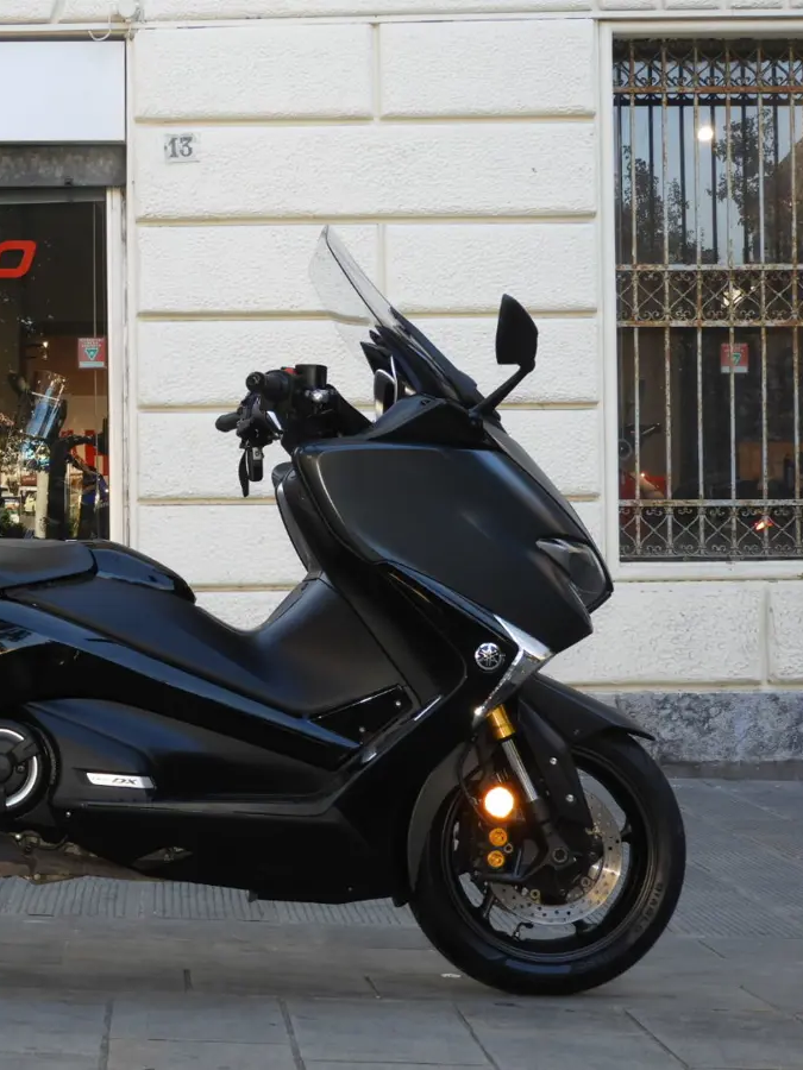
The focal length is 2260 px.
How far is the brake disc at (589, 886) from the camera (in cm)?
419.0
